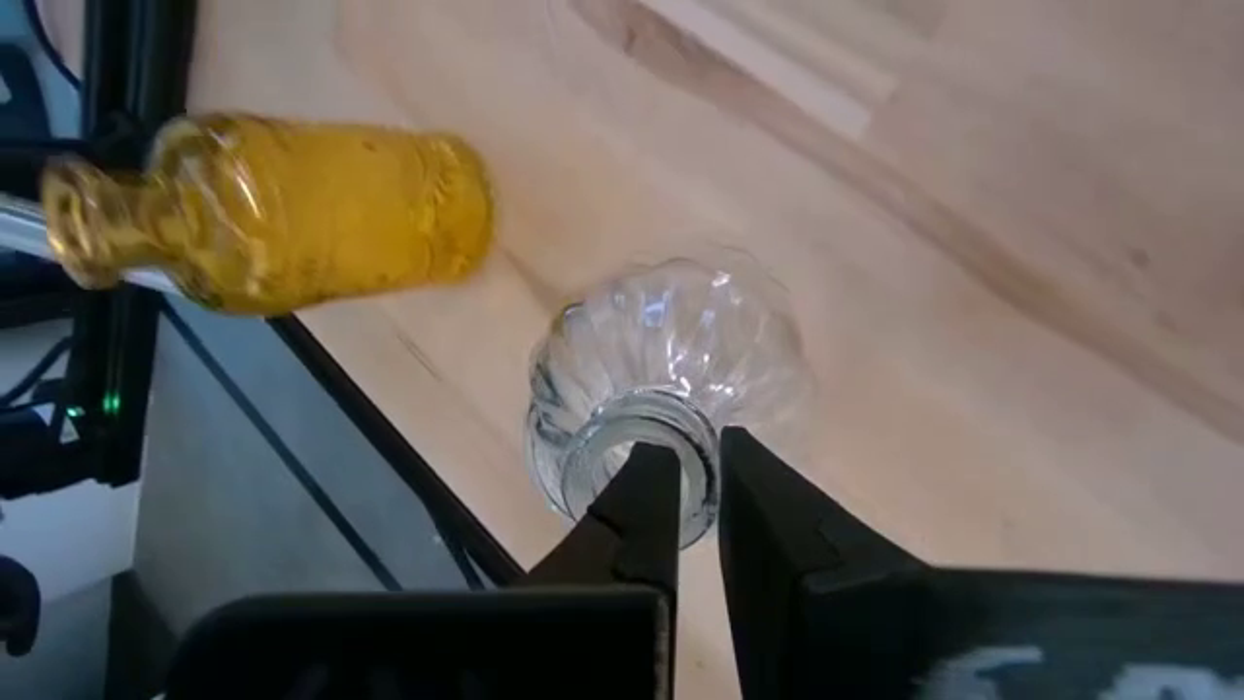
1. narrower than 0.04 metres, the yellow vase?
no
